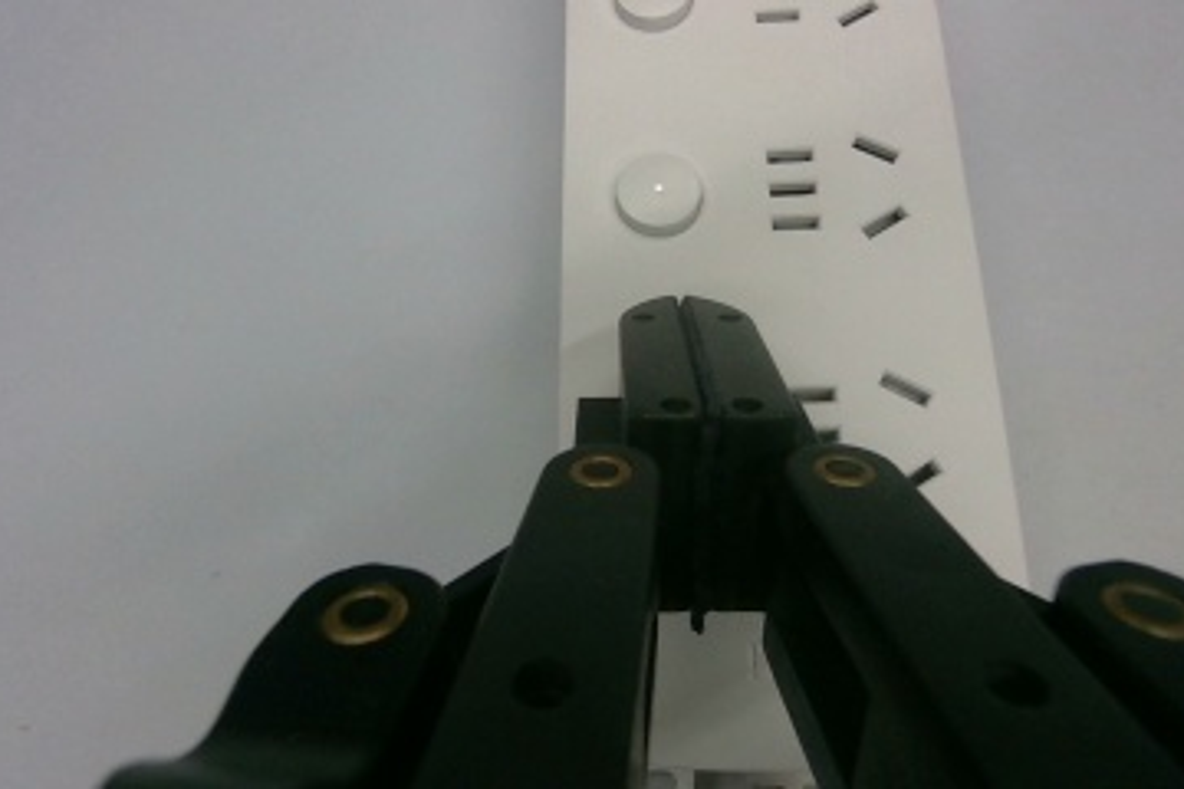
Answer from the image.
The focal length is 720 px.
- Estimate how far from the lens the round switch buttons is. Tell me briefly.
- 12 centimeters.
